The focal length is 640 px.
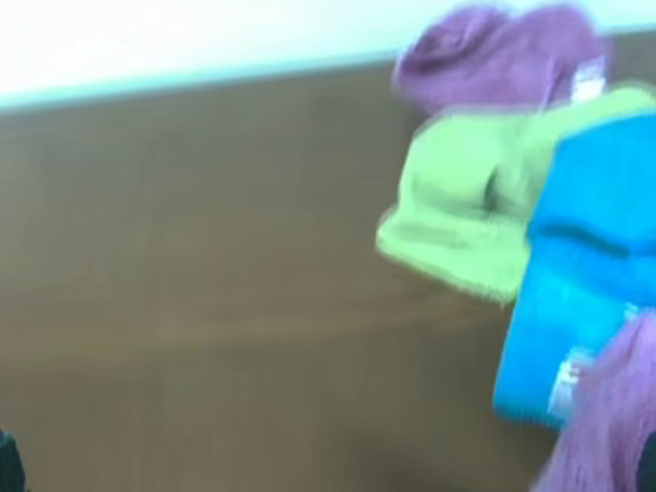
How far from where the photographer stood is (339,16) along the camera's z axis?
598 mm

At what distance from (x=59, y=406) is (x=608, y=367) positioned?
0.26 m

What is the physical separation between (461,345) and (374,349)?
4.5 centimetres

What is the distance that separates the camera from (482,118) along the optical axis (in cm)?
39.6

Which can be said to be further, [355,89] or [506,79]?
[355,89]

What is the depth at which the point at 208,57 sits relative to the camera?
2.021ft

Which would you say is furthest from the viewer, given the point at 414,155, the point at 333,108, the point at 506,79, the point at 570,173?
the point at 333,108

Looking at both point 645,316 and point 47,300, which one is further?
point 47,300

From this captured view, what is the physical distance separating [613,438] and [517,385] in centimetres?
7.5

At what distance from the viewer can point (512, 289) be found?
1.146ft

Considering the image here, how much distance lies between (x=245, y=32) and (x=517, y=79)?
27.0 centimetres

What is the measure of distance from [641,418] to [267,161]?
0.33 m

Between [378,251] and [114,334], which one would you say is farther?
[378,251]

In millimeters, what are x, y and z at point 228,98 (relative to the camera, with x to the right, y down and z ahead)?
(-92, -135, 584)

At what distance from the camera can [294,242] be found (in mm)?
411

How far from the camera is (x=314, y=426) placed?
11.87 inches

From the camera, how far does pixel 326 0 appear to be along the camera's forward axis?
1.933 ft

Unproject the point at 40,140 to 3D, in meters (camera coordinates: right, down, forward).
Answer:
(-0.256, -0.094, 0.561)

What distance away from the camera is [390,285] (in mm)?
370

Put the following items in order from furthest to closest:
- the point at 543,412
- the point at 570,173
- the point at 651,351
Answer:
the point at 570,173 → the point at 543,412 → the point at 651,351

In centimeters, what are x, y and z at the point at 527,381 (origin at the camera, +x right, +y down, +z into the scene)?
(9.2, 6.2, 29.3)

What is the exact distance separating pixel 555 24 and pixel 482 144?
219 millimetres

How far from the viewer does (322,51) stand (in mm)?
616
